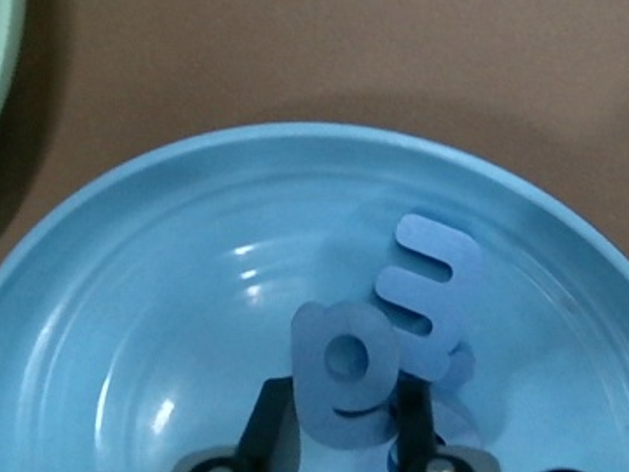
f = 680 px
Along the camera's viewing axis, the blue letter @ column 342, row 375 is 153 millimetres out.
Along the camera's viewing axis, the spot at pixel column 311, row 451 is 198 millimetres out.
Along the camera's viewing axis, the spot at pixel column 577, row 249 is 155 millimetres out.
